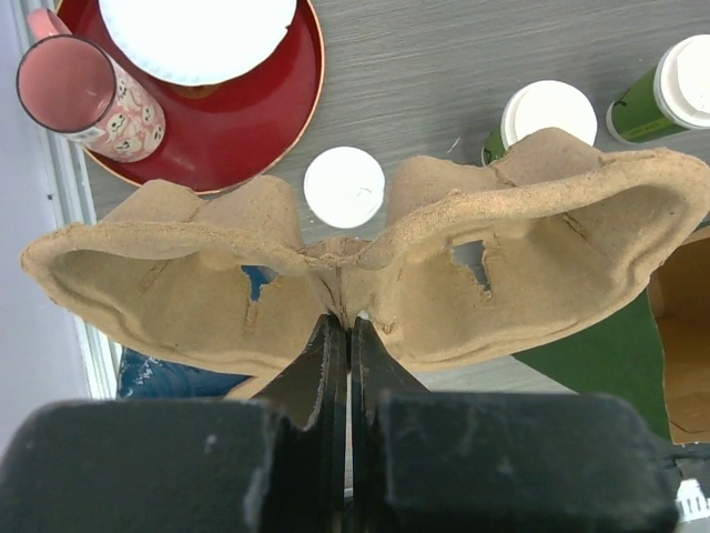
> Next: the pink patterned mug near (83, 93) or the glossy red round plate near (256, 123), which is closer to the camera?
pink patterned mug
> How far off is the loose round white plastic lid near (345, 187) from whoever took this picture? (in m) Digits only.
0.484
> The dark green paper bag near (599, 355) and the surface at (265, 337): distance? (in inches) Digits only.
10.4
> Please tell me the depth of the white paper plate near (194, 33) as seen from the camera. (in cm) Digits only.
47.7
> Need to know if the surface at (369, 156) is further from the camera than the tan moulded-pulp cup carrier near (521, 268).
Yes.
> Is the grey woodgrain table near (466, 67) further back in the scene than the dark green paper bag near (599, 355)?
Yes.
